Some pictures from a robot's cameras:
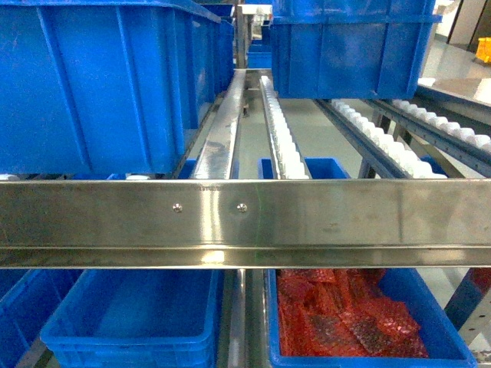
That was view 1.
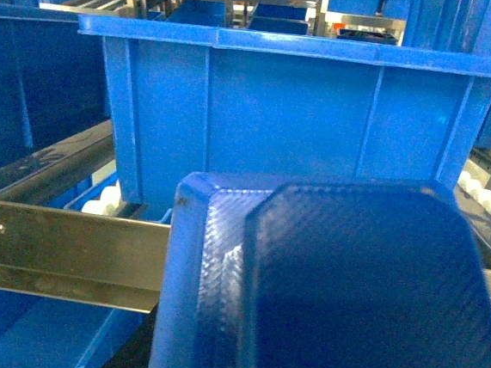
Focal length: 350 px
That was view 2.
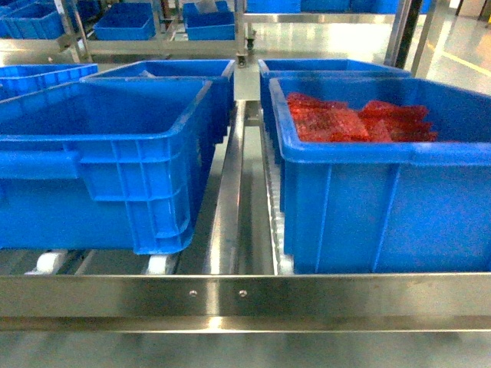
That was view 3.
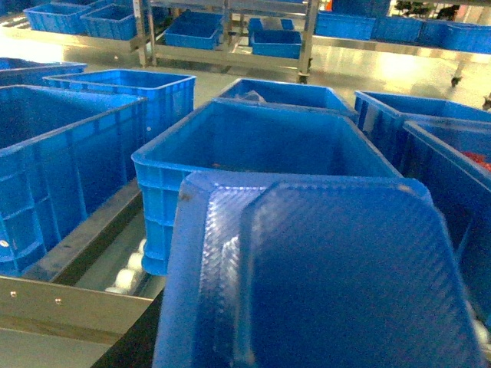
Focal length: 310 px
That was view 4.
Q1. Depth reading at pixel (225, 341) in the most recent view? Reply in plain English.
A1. Pixel (225, 341) in the most recent view sits about 6.8 cm away.

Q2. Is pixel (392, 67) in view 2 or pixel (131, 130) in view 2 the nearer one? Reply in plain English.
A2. Pixel (392, 67) in view 2, I think.

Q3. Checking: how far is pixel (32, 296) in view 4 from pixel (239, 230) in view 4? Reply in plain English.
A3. My estimate is 39.2 cm.

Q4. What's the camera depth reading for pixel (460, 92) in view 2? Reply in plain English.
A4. 26.6 cm or so.

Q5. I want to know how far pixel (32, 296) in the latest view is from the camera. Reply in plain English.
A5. Around 36.0 cm.

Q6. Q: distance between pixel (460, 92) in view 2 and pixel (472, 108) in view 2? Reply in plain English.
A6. About 1.7 cm apart.

